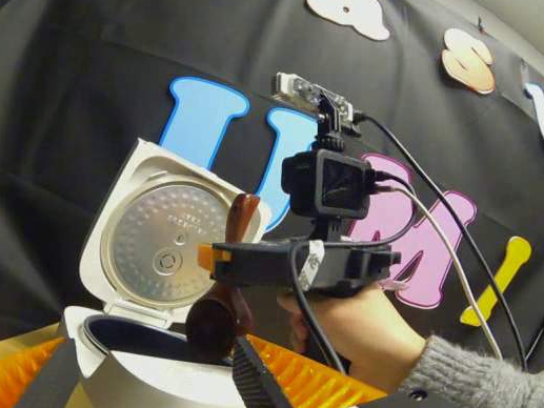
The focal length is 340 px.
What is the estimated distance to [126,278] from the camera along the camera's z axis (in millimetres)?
424

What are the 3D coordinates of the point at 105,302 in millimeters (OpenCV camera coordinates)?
(-222, 161, 409)

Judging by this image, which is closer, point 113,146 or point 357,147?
point 113,146

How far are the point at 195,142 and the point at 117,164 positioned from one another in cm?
15.8

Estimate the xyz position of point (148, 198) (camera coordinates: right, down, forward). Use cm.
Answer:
(-16.0, -0.8, 41.8)

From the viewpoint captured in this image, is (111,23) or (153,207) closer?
(153,207)

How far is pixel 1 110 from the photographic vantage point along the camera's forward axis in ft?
1.661

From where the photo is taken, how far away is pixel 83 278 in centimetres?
38.0

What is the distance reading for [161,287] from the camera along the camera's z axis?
0.454 meters

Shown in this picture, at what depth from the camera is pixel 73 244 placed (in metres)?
0.573

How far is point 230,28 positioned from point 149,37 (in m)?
0.189

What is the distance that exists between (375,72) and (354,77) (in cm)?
7.2

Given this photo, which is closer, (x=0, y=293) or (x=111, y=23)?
(x=0, y=293)

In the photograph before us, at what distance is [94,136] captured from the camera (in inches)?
22.66

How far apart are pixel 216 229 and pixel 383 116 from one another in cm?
49.5

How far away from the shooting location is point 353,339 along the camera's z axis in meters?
0.226

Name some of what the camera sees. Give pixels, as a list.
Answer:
- wooden spoon (222, 299)
- grey knitted sleeve (485, 383)

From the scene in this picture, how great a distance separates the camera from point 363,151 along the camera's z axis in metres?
0.689
